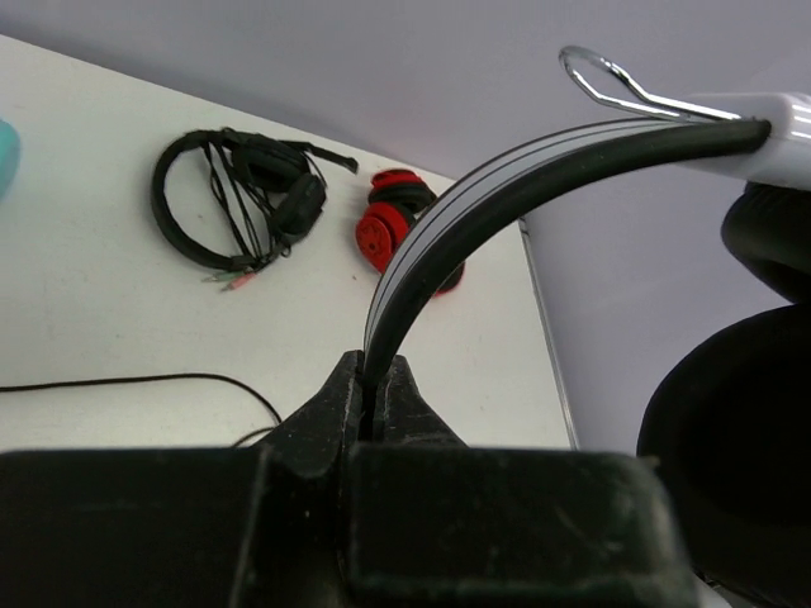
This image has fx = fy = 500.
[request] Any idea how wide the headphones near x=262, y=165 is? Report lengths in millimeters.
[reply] approx. 179 millimeters
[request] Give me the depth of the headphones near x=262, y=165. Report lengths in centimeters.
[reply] approx. 56.7 centimeters
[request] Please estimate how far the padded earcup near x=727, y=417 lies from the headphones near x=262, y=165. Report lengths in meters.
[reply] approx. 0.525 meters
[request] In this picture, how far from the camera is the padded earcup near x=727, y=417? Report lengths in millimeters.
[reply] approx. 151 millimeters
